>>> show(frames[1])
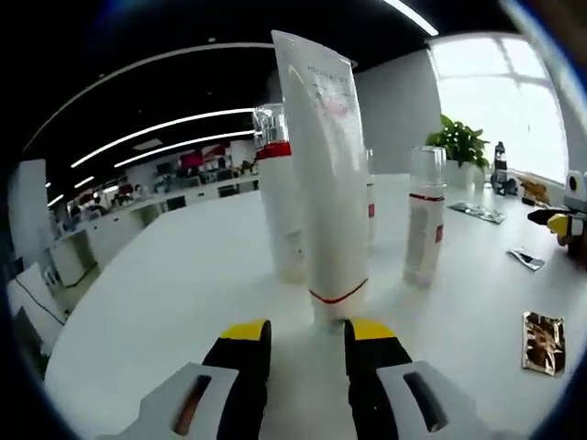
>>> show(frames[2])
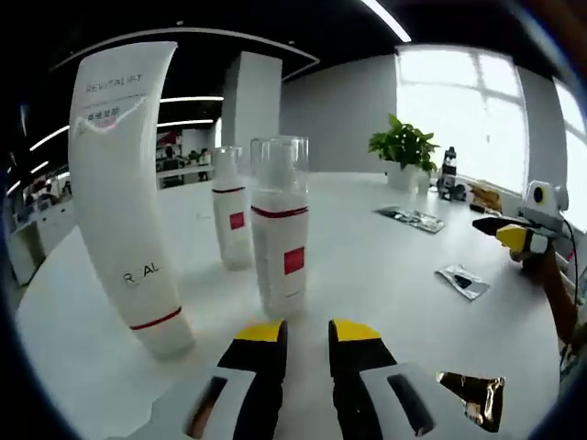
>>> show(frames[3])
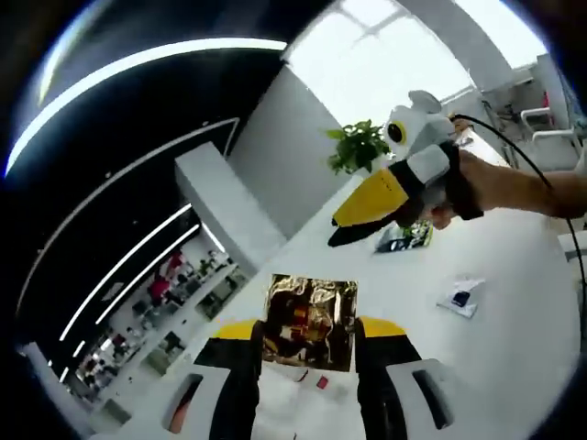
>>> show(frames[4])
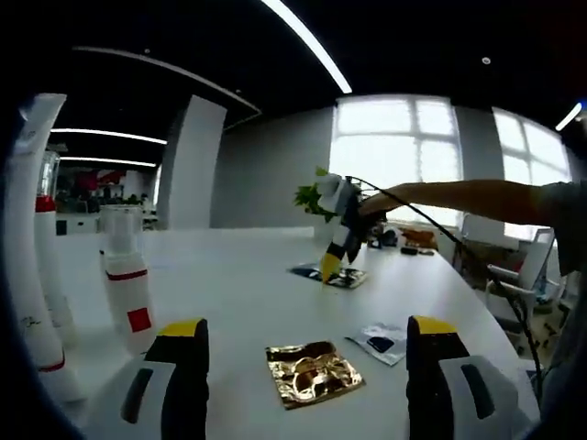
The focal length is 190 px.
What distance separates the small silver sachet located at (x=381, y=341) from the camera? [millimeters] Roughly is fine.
approximately 161 mm
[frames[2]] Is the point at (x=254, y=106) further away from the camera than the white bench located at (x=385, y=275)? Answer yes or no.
yes
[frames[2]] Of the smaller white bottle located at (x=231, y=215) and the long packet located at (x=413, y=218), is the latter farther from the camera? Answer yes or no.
yes
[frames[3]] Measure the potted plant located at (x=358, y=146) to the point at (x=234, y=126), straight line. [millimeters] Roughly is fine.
approximately 3017 mm
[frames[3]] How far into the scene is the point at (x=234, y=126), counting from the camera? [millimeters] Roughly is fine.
approximately 2987 mm
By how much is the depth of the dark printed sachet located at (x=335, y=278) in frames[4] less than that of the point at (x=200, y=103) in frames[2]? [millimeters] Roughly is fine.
3349 mm
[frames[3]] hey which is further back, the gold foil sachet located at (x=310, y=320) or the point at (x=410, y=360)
the gold foil sachet located at (x=310, y=320)
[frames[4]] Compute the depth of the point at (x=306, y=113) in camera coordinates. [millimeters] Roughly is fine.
approximately 2584 mm
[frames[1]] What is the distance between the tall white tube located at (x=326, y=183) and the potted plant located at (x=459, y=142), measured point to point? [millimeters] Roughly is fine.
approximately 1007 mm
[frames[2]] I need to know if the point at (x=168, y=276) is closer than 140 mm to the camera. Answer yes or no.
yes
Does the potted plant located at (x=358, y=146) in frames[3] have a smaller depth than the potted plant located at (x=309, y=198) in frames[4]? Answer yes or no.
yes
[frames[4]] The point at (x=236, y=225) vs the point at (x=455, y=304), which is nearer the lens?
the point at (x=455, y=304)
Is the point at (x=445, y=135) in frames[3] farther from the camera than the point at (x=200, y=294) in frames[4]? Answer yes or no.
no
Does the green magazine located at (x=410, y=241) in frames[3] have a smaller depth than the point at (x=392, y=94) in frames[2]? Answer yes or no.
yes
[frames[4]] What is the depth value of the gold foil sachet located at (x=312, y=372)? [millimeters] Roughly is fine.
approximately 124 mm
